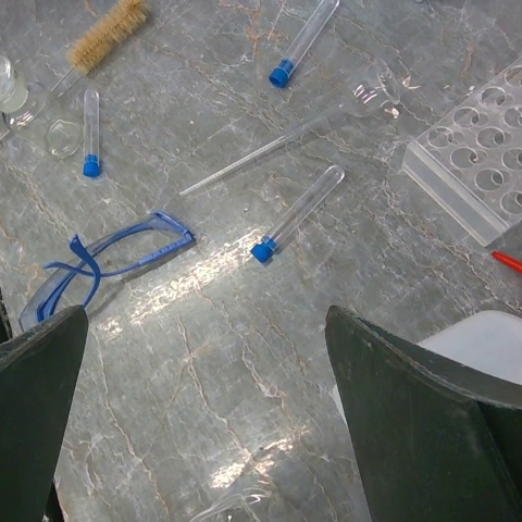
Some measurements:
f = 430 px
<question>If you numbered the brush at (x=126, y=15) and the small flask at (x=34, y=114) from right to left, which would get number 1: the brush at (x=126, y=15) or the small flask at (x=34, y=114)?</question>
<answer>the brush</answer>
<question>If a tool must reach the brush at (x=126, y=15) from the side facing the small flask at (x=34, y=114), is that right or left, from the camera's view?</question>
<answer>left</answer>
